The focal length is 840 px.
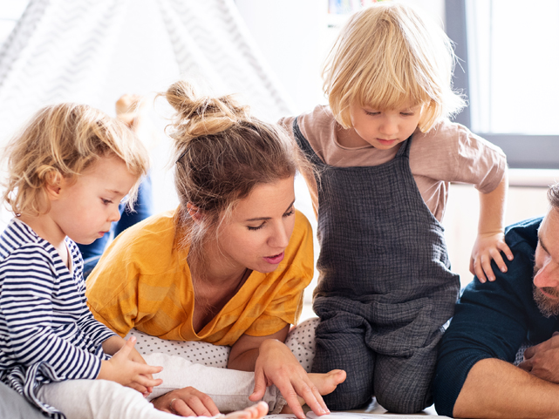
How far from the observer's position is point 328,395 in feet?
5.10

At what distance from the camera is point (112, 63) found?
2.89m

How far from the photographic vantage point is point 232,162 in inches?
55.7

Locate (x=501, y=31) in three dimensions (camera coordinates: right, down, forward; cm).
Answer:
(88, -70, 332)

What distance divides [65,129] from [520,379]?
84 cm

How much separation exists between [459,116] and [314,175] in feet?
6.72

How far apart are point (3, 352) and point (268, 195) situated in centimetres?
48

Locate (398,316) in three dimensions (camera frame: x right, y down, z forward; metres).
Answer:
(0.23, 0.20, 1.59)

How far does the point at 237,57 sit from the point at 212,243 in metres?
1.46

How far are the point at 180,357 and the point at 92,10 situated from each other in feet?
5.41

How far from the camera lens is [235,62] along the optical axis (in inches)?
112

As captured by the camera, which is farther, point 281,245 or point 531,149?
point 531,149

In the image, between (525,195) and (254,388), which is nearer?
(254,388)

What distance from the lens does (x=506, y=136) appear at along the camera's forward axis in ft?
11.0

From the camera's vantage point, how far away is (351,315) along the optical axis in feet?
5.31

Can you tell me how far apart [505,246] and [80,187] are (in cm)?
77

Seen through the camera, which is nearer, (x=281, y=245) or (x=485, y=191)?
(x=281, y=245)

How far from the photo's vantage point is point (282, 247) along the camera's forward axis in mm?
1441

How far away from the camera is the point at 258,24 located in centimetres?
327

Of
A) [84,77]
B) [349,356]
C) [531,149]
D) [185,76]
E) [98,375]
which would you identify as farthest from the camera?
[531,149]

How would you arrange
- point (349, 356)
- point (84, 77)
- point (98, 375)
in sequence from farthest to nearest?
point (84, 77) > point (349, 356) > point (98, 375)

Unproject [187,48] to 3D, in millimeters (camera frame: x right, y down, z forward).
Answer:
(-305, -539, 2845)

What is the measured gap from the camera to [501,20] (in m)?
3.31
